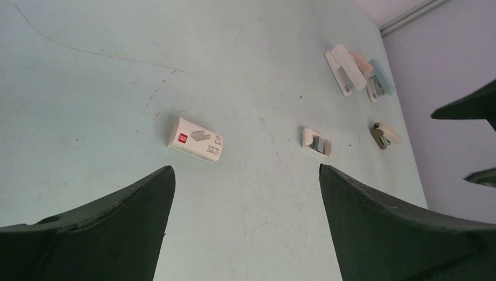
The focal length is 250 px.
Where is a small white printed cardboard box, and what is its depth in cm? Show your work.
Position in the image: (195, 140)
Opposite edges: (172, 131), (222, 150)
Apparent size = √((222 − 172)² + (150 − 131)²) = 53 px
True size ≈ 5.7 cm
Depth = focal length × true size / apparent size = 250 × 5.7 / 53 = 26.9 cm
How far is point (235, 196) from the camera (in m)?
0.297
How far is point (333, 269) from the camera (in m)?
0.375
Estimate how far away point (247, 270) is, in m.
0.283
